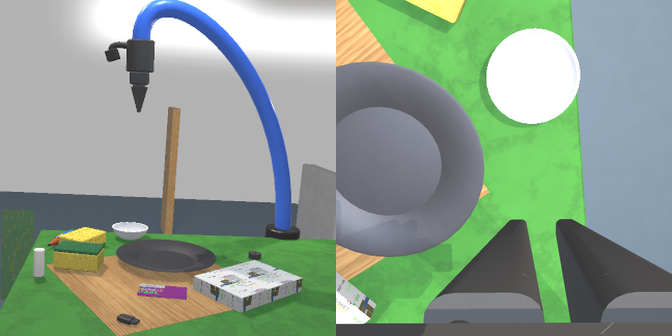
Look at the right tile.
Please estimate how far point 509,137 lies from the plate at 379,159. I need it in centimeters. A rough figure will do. That's roughly 14 centimeters.
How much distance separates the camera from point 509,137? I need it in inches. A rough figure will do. That's 17 inches.
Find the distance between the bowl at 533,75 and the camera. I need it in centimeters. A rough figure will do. About 40 centimeters from the camera.
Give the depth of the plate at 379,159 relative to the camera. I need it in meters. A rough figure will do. About 0.43 meters.
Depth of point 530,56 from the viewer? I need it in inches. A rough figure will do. About 16 inches.
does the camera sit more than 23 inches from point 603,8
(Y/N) Y
